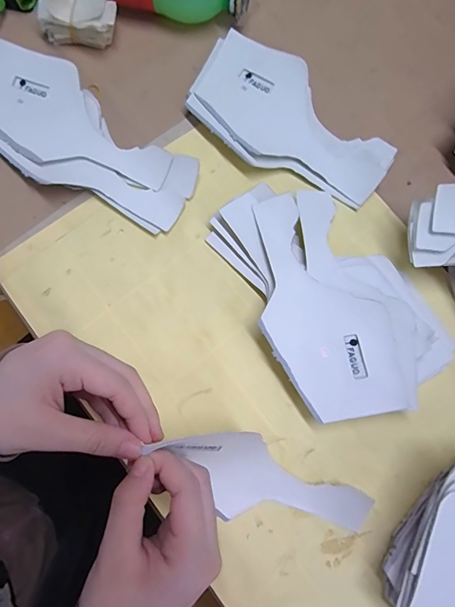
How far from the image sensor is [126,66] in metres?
0.376

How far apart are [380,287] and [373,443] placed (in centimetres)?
12.8

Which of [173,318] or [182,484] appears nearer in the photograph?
[182,484]

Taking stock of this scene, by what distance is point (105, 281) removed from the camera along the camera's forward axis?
33.8 centimetres

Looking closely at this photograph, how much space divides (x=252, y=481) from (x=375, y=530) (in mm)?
105

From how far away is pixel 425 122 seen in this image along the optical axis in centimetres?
37.2

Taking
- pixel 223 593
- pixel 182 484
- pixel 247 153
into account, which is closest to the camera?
pixel 182 484

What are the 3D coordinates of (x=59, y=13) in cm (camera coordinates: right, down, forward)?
(-15.1, -26.1, 34.6)

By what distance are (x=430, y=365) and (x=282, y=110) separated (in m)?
0.261

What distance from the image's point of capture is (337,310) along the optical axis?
307mm

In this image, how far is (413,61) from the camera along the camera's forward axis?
0.384 meters

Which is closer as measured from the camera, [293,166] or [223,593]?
[223,593]

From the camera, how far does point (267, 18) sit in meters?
0.388

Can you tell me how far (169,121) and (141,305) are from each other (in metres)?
0.179

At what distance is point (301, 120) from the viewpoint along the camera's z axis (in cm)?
35.7

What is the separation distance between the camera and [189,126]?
14.50 inches

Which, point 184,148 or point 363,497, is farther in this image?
point 184,148

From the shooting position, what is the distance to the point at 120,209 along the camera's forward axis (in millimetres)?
346

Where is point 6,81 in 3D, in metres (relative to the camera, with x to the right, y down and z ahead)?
(-0.201, -0.201, 0.349)

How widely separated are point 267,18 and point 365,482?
44.4cm

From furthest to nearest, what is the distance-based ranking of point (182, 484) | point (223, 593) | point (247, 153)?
point (247, 153)
point (223, 593)
point (182, 484)

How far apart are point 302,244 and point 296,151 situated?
9.2cm

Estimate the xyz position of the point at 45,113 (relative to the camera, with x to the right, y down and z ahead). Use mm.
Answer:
(-166, -174, 352)
